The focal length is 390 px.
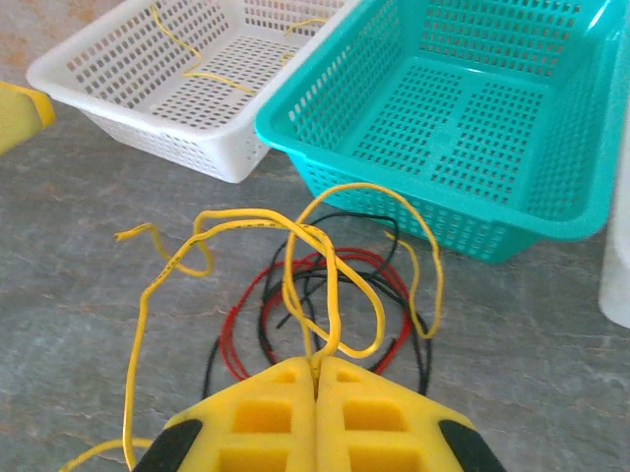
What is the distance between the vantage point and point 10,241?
0.40 m

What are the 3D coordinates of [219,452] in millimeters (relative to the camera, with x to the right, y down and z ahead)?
(-15, 33, 58)

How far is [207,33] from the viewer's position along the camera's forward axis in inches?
21.85

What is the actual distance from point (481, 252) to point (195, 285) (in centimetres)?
25.3

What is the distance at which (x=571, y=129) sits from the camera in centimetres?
35.1

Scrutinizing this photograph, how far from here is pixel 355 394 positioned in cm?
7.3

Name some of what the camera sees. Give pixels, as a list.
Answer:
- red cable (227,331)
- yellow cable (258,224)

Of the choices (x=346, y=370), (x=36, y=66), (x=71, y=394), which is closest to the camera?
(x=346, y=370)

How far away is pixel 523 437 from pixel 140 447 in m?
0.27

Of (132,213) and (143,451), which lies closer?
(143,451)

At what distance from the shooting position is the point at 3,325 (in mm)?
343

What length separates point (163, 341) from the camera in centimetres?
32.3

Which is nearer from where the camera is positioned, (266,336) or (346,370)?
(346,370)

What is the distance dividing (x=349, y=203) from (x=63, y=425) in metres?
0.29

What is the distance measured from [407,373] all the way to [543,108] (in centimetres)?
35.7

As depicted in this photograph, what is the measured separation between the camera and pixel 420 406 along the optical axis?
68 mm

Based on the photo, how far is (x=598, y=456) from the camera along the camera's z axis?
0.837 feet

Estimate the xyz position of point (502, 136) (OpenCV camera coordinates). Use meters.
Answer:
(0.205, -0.108, 0.428)
